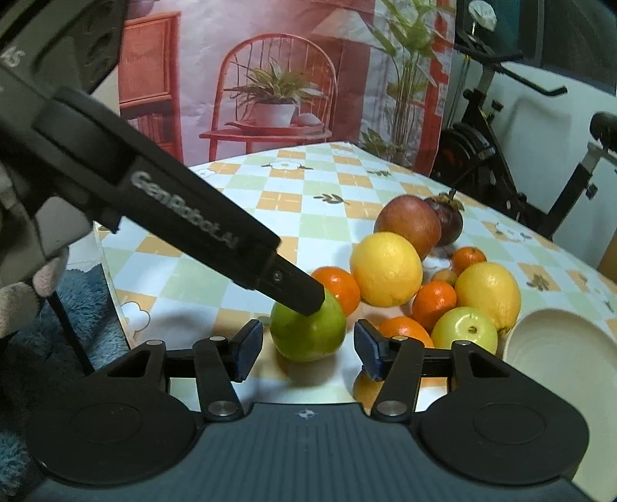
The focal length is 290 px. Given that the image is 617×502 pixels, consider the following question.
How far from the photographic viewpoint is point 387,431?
0.161 ft

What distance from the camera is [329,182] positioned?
0.42 metres

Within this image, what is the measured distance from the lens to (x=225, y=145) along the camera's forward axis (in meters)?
0.88

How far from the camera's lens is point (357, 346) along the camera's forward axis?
12.0cm

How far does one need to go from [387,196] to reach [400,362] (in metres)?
0.35

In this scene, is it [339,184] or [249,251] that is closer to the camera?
[249,251]

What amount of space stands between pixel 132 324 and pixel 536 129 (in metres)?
1.48

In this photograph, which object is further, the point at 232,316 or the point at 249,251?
the point at 232,316

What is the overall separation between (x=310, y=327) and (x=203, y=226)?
0.08 meters

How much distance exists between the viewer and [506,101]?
100.2 cm

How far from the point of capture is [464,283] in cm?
18.9

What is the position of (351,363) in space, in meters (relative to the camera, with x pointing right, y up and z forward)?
(0.029, -0.069, 0.172)

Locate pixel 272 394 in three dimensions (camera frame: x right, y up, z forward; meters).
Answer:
(-0.019, -0.080, 0.150)

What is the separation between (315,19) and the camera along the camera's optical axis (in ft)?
2.29

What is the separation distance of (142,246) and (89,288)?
0.07 m

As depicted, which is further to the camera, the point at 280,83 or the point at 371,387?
the point at 280,83

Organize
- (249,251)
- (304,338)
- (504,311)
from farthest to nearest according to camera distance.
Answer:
(504,311) > (304,338) > (249,251)

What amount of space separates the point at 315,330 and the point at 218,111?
0.88 metres

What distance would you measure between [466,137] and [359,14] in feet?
2.17

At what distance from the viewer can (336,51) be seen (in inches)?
30.91

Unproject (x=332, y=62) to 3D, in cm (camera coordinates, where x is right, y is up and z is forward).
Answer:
(9.0, 64.1, 80.6)

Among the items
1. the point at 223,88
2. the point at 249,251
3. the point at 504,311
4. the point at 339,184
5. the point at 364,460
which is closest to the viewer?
the point at 364,460

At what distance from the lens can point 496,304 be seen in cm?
16.5
